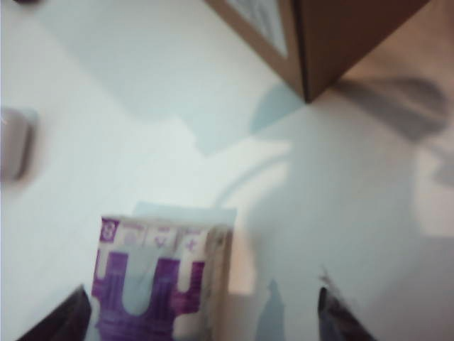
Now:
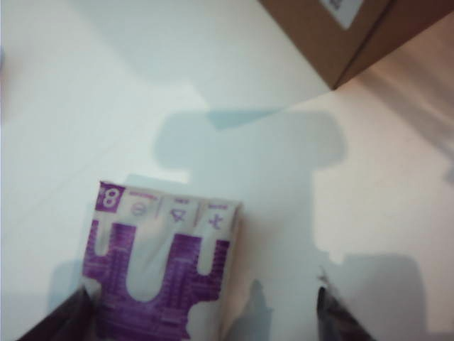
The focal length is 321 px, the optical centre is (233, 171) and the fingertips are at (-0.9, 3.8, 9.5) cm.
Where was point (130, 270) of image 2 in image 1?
[124, 290]
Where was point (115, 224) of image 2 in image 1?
[111, 253]
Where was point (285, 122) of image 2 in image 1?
[265, 140]
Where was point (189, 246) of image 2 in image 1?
[170, 268]
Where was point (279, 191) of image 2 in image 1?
[265, 205]
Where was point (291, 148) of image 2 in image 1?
[272, 163]
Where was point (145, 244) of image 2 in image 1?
[136, 267]
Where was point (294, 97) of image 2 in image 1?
[273, 115]
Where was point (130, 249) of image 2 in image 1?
[124, 272]
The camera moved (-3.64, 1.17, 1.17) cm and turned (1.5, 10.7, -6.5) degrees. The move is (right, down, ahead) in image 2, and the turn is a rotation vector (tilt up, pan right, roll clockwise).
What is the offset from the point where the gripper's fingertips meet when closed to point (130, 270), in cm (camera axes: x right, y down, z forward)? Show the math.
In image 1: (124, 290)
Lens distortion: small
Corrected for the turn = (124, 290) rotated by (-1.5, -10.7, 6.5) degrees = (35, 293)
Shift in x = 35 - 130 = -95 px
Pixels from centre = 35 - 233 = -198 px
Depth = (focal length * move right - pixels from centre * move ahead) / shift = (321 * (-3.64) - (-198) * 1.17) / (-95) = (-1168.44 - (-231.66)) / (-95) = -936.78 / (-95) = 9.9 cm
Right of the camera = (x - centre x) * depth / focal length = (130 - 233) * 9.9 / 321 = -3.2 cm
Down from the camera = (y - centre y) * depth / focal length = (270 - 171) * 9.9 / 321 = 3.1 cm
Offset = (right, down, depth) - fingertips = (-3.2, 3.1, 9.9) - (-0.9, 3.8, 9.5) = (-2.3, -0.7, 0.4) cm
Between the fingers? maybe
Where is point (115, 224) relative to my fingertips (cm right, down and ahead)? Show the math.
In image 1: (111, 253)
Lens distortion: small
Corrected for the turn = (111, 253) rotated by (-1.5, -10.7, 6.5) degrees = (25, 251)
Shift in x = 25 - 115 = -90 px
Pixels from centre = 25 - 233 = -208 px
Depth = (focal length * move right - pixels from centre * move ahead) / shift = (321 * (-3.64) - (-208) * 1.17) / (-90) = (-1168.44 - (-243.36)) / (-90) = -925.08 / (-90) = 10.3 cm
Right of the camera = (x - centre x) * depth / focal length = (115 - 233) * 10.3 / 321 = -3.8 cm
Down from the camera = (y - centre y) * depth / focal length = (224 - 171) * 10.3 / 321 = 1.7 cm
Offset = (right, down, depth) - fingertips = (-3.8, 1.7, 10.3) - (-0.9, 3.8, 9.5) = (-2.9, -2.1, 0.8) cm
Between the fingers? no
